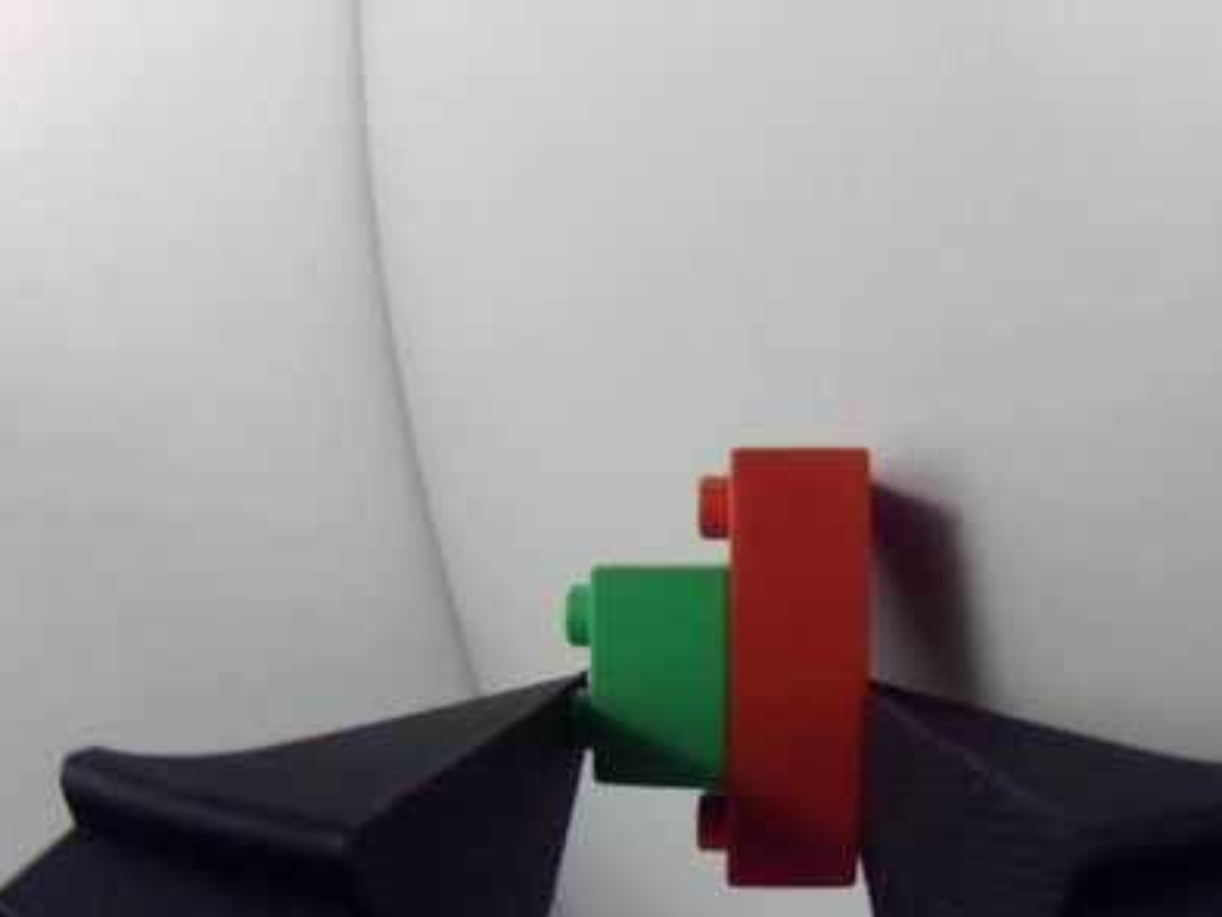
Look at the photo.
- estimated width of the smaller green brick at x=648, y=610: 1.7 cm
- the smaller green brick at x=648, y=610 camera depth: 9.1 cm
